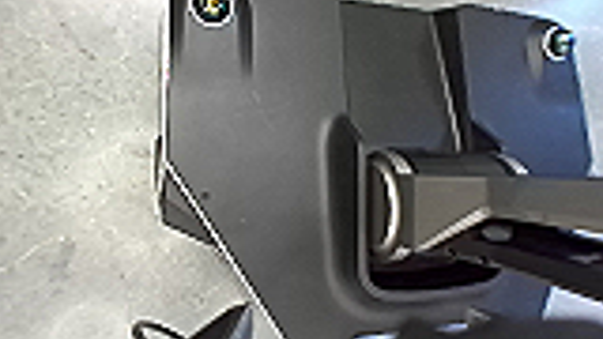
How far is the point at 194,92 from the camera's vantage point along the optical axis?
1.315ft

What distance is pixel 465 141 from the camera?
1.651ft

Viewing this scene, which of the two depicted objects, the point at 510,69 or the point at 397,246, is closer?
the point at 397,246

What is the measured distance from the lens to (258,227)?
393 millimetres

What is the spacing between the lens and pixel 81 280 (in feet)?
2.14

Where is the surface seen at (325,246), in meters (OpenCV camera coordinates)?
(0.029, 0.090, 0.401)

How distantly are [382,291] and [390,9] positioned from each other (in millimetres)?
431

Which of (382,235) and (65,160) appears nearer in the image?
(382,235)

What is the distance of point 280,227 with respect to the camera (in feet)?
1.30

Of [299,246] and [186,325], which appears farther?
[186,325]

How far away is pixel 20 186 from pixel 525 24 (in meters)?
0.92

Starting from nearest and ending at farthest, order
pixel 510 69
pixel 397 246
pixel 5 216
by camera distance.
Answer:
pixel 397 246
pixel 510 69
pixel 5 216

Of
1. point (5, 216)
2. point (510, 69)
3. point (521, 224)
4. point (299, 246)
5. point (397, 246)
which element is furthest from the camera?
point (5, 216)

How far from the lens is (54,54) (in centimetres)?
63.8

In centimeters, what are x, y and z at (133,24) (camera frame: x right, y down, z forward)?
(-32.9, -28.5, 66.7)

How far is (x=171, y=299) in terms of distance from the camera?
0.69 metres

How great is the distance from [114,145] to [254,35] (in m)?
0.41

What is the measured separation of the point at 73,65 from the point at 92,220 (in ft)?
0.97

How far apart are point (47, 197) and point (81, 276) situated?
16.3cm

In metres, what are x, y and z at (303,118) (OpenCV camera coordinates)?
(0.002, -0.063, 0.424)

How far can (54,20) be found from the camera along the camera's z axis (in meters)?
0.64

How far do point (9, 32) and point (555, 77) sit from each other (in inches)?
37.56

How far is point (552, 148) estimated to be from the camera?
0.53 metres
